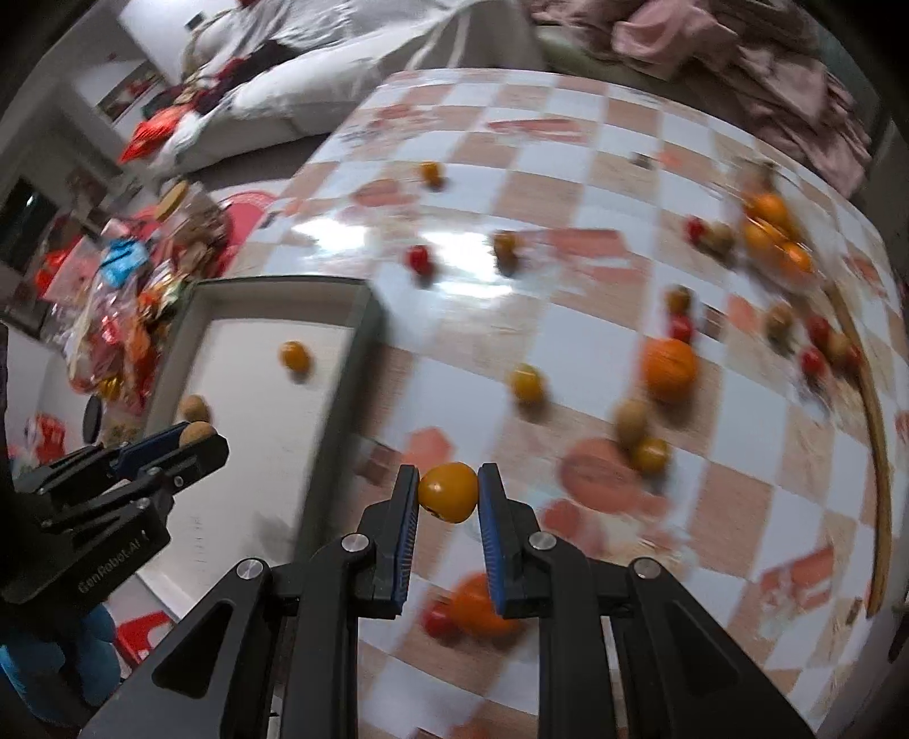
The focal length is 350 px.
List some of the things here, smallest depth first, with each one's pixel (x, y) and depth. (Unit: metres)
- red cherry tomato: [438, 623]; 0.159 m
- red cherry tomato: [681, 327]; 0.175 m
- red cherry tomato: [695, 227]; 0.193 m
- white rectangular tray: [286, 436]; 0.226 m
- red cherry tomato: [418, 257]; 0.232 m

